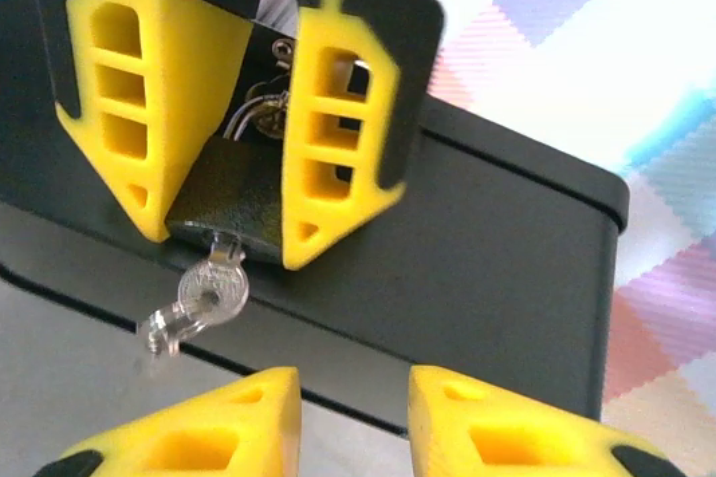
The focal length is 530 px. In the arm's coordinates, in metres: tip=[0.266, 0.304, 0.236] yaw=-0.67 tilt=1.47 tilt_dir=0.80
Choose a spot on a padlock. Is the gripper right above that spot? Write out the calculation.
Padlock: at (243, 193)
Going straight down, the gripper lands: below the image
Offset right in the image ≈ -0.026 m
Offset up in the image ≈ 0.050 m
Image right, in the arm's axes = (cos(yaw), sin(yaw)) = (cos(-0.67), sin(-0.67)) = (0.784, -0.621)
Image up, in the arm's axes = (-sin(yaw), cos(yaw)) = (0.621, 0.784)
Move = offset right × image right + offset up × image up = -0.026 × (0.784, -0.621) + 0.050 × (0.621, 0.784) = (0.011, 0.055) m
Goal = tip + move = (0.266, 0.304) + (0.011, 0.055) = (0.277, 0.359) m
Length of the move = √(0.011² + 0.055²) = 0.056 m
Lined up (within 0.02 m)? 0.056 ≥ 0.02, so no
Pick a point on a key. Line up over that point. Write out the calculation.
Key: at (211, 294)
Going straight down, the gripper lands: below the image
Offset right in the image ≈ -0.020 m
Offset up in the image ≈ 0.031 m
Image right, in the arm's axes = (cos(yaw), sin(yaw)) = (cos(-0.67), sin(-0.67)) = (0.784, -0.621)
Image up, in the arm's axes = (-sin(yaw), cos(yaw)) = (0.621, 0.784)
Move = offset right × image right + offset up × image up = -0.020 × (0.784, -0.621) + 0.031 × (0.621, 0.784) = (0.004, 0.037) m
Goal = tip + move = (0.266, 0.304) + (0.004, 0.037) = (0.270, 0.341) m
Length of the move = √(0.004² + 0.037²) = 0.037 m
Lined up already (within 0.02 m)? 0.037 ≥ 0.02, so no
